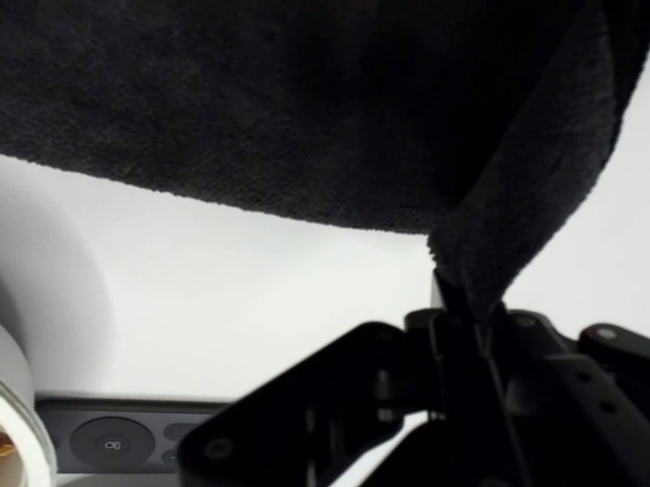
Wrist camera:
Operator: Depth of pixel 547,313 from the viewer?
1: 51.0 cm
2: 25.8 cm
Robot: 2
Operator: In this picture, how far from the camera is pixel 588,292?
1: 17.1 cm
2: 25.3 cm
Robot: 2
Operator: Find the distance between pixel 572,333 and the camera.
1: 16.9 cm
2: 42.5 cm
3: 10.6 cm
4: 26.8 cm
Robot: 4
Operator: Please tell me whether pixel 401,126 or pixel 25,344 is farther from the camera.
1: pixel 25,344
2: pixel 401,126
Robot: 1
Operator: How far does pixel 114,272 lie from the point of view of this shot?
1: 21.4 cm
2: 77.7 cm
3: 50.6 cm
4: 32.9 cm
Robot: 1
